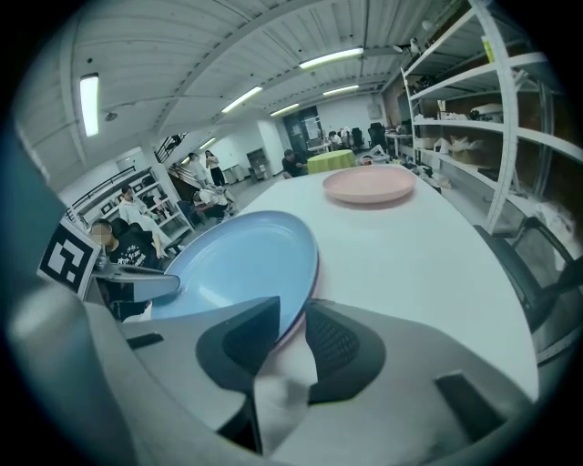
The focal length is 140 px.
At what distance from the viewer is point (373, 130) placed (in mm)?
3294

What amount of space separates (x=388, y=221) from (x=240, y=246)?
0.846 ft

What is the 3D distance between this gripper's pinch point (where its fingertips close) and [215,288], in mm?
108

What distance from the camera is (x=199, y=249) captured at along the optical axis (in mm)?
195

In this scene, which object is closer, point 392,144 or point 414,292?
point 414,292

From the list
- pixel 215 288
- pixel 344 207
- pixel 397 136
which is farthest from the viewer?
pixel 397 136

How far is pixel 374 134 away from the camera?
3334 mm

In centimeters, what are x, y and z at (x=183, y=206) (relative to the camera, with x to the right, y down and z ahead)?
(-283.1, -60.8, 299.6)

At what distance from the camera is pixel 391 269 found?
152mm

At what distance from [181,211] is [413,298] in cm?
391.5

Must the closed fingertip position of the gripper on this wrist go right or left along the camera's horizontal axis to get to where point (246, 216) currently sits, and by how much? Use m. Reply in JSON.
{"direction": "left", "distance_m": 0.069}

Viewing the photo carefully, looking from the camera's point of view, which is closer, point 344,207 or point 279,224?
point 279,224

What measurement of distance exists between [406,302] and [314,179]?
1.753 feet

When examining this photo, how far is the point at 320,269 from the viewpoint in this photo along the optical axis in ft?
0.623

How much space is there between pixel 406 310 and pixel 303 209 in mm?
301

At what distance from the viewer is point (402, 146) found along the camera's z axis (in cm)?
345.5

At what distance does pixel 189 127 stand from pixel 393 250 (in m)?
5.410

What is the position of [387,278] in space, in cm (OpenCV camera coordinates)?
(11.8, 6.1, 14.5)

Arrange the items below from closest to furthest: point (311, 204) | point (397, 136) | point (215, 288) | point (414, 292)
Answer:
point (414, 292)
point (215, 288)
point (311, 204)
point (397, 136)

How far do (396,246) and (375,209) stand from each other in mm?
111

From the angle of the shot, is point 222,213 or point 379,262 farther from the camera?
point 222,213

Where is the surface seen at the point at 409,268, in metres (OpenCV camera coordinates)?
(0.152, 0.050, 0.143)

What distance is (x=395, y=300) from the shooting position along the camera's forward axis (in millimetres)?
121

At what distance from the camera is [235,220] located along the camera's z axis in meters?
0.220

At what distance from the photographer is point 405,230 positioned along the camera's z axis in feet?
0.631

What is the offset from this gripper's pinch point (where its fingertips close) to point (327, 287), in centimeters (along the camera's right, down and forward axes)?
(5.1, 2.1, 5.8)

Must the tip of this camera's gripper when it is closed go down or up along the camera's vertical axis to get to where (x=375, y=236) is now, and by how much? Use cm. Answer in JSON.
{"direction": "up", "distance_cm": 4.2}
